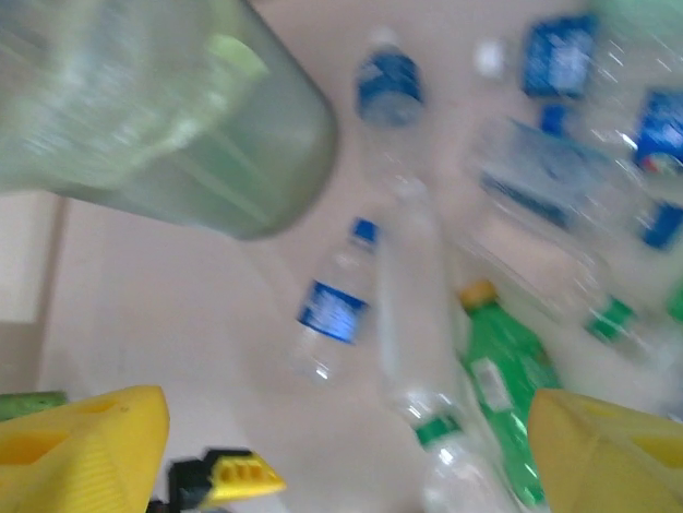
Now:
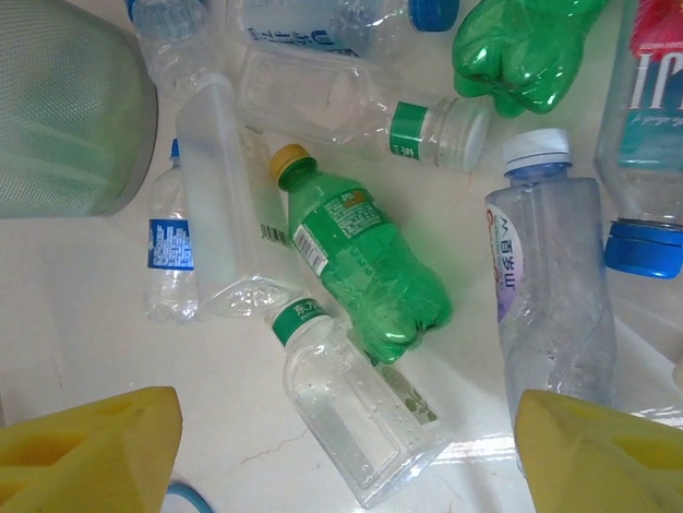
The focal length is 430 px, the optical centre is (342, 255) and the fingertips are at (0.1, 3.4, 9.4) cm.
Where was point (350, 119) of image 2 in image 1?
[562, 291]
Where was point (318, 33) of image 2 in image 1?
[552, 208]
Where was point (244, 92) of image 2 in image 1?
[463, 223]
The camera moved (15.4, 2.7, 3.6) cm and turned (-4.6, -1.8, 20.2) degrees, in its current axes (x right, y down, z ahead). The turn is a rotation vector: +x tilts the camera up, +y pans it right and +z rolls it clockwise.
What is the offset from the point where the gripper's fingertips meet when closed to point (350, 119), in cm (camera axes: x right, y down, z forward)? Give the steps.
Same point in image 1: (562, 291)
Lens distortion: small
Without the rotation = (562, 291) rotated by (4.6, 1.8, -20.2) degrees = (573, 175)
Parallax in x = 573 - 350 = 223 px
Pixels from centre = 573 - 342 = 231 px
Depth = (focal length · move right - pixels from centre · move ahead) / parallax = (430 · 15.4 - 231 · 3.6) / 223 = (6622 - 831.6) / 223 = 5790.4 / 223 = 26.0 cm
Right of the camera = (x - centre x) · depth / focal length = (350 - 342) · 26.0 / 430 = 0.5 cm
Down from the camera = (y - centre y) · depth / focal length = (119 - 255) · 26.0 / 430 = -8.2 cm
From the fingertips = (right, down, depth) - fingertips = (0.5, -8.2, 26.0) - (0.1, 3.4, 9.4) = (0.4, -11.6, 16.6) cm
Between the fingers? no
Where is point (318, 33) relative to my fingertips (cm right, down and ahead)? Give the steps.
Same point in image 1: (552, 208)
Lens distortion: small
Without the rotation = (552, 208) rotated by (4.6, 1.8, -20.2) degrees = (536, 97)
Parallax in x = 536 - 318 = 218 px
Pixels from centre = 536 - 342 = 194 px
Depth = (focal length · move right - pixels from centre · move ahead) / parallax = (430 · 15.4 - 194 · 3.6) / 218 = (6622 - 698.4) / 218 = 5923.6 / 218 = 27.2 cm
Right of the camera ≈ -1.6 cm
Down from the camera ≈ -14.2 cm
From the fingertips = (right, down, depth) - fingertips = (-1.6, -14.2, 27.2) - (0.1, 3.4, 9.4) = (-1.7, -17.6, 17.8) cm
Between the fingers? no
